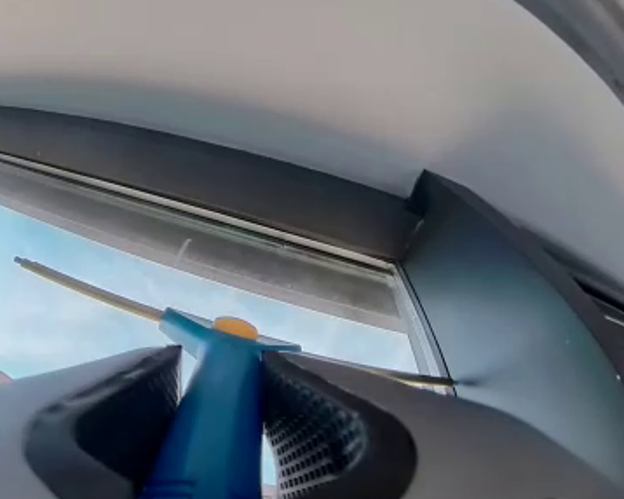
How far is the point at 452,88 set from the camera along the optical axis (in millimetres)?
275

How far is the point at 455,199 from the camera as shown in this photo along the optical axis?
0.276m

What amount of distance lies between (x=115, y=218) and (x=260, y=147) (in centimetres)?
22.2

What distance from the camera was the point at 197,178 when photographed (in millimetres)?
285

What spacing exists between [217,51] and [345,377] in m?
0.315

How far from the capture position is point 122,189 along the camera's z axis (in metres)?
0.264

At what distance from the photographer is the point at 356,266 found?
33.8cm

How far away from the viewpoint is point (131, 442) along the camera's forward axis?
5.8cm

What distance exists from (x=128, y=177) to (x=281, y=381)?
0.306 metres

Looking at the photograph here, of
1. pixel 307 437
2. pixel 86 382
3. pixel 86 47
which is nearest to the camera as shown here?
pixel 86 382

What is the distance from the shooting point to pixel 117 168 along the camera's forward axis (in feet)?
0.850

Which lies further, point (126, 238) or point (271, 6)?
point (126, 238)

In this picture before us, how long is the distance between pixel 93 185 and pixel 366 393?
367 millimetres

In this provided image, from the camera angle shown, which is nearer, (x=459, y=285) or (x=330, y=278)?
(x=459, y=285)

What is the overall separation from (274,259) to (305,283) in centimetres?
5.9

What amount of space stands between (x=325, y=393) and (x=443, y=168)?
33.3 centimetres

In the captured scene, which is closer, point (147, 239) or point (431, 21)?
point (431, 21)

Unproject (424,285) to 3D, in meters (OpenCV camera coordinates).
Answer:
(0.119, 0.038, 0.289)

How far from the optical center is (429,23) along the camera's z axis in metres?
0.234

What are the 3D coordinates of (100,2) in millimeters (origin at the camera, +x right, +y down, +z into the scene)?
(-227, -301, 168)

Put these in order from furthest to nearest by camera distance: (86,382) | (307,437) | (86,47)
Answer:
(86,47), (307,437), (86,382)

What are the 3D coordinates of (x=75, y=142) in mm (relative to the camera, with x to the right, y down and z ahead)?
(-309, -146, 243)

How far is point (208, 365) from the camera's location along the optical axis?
0.094m
